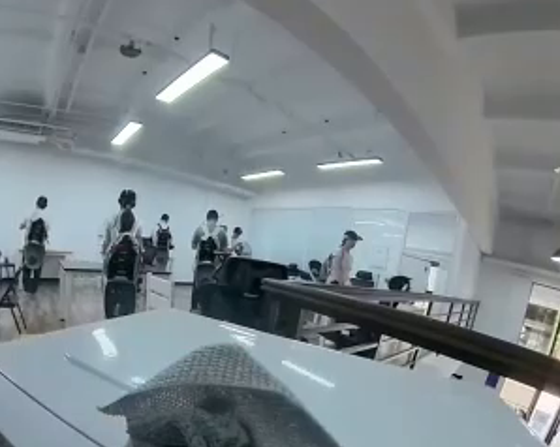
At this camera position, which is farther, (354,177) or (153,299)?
(354,177)

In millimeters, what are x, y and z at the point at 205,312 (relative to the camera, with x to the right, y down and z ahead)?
(-361, 430, 1317)

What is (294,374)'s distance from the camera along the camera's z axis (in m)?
0.238

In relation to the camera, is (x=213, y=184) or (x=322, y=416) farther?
(x=213, y=184)

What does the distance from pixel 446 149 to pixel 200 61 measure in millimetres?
2306

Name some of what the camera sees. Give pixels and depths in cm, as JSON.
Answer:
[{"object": "grey cloth", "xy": [215, 397], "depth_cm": 8.2}]

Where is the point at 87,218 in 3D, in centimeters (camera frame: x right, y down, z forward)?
(-376.7, -29.5, 498.1)

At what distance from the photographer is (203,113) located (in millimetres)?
5317

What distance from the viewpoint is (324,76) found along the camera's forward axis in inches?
163.63

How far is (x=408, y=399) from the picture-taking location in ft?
0.739

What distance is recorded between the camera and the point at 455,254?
15.881ft

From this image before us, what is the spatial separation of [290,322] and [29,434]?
103.7cm

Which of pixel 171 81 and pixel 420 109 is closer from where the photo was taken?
pixel 420 109

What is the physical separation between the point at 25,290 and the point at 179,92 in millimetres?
3871

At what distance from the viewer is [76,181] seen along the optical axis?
491.1 cm

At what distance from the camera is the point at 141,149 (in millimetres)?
5733

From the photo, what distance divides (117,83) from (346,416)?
5306mm

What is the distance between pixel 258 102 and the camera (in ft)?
16.190
